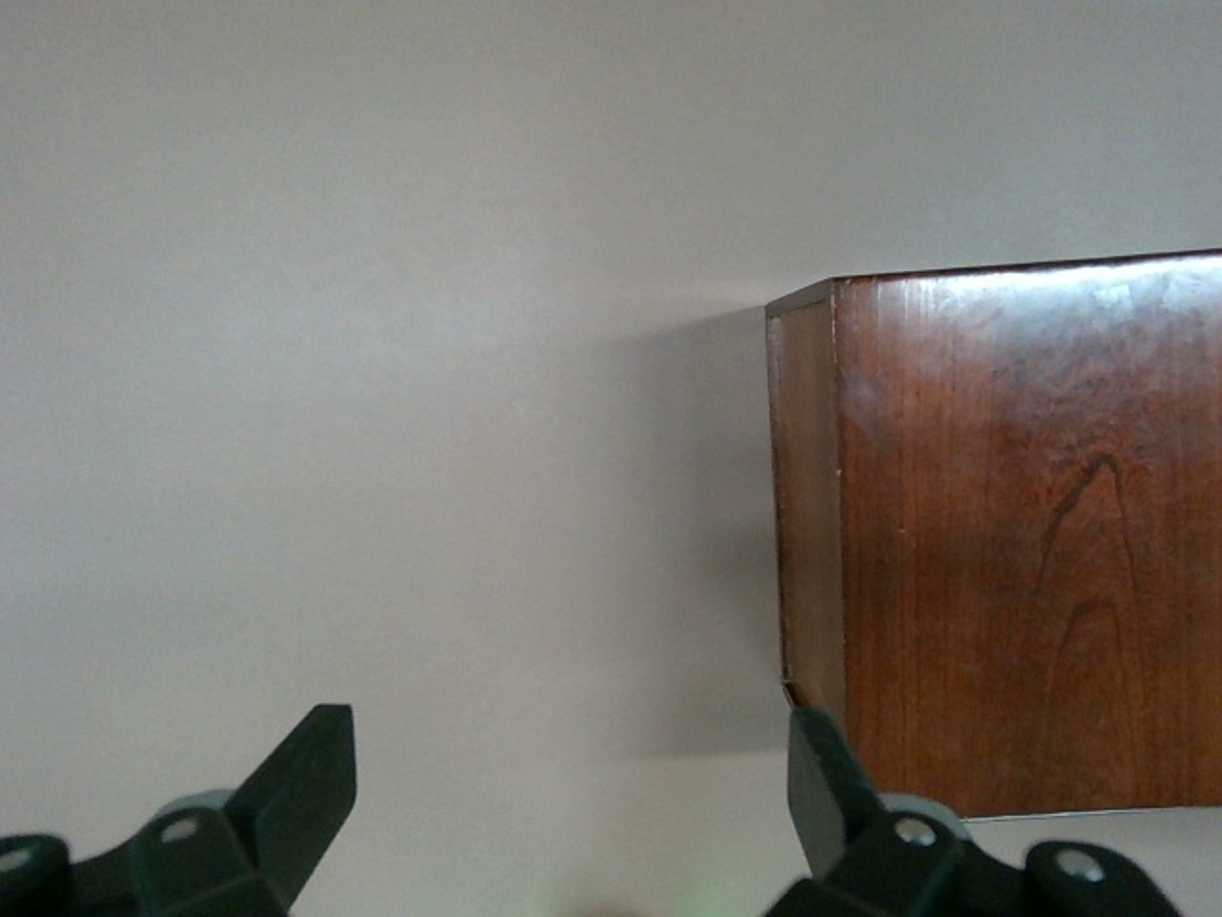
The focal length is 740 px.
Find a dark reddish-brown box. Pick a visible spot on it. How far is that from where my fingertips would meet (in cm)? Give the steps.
Where the fingertips would meet: at (570, 746), depth ≈ 16.4 cm
Dark reddish-brown box: at (999, 434), depth ≈ 43.2 cm
Ahead = object depth - fingertip depth = 43.2 - 16.4 = 26.8 cm
Right of the fingertips ≈ 23.5 cm
Down from the fingertips ≈ -8.1 cm
Total distance = √(ahead² + right² + down²) = √(26.8² + 23.5² + (-8.1)²) = 36.6 cm
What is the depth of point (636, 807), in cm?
69.6
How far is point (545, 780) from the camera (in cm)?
69.4
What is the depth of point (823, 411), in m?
0.460
